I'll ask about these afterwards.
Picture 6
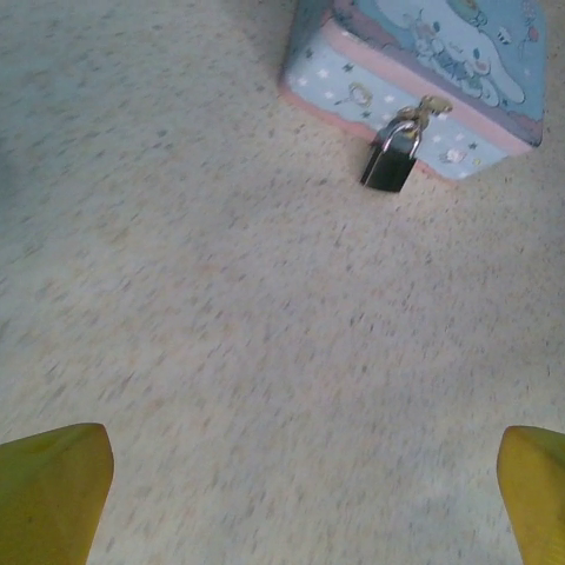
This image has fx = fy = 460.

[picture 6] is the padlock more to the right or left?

Right.

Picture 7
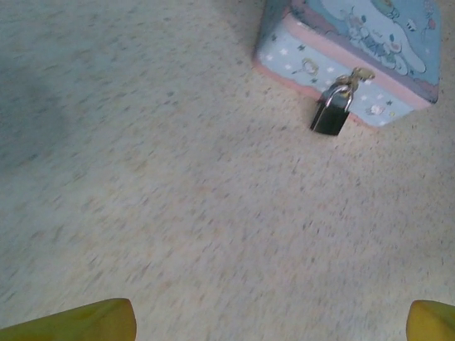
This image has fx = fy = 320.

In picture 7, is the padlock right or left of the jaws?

Right.

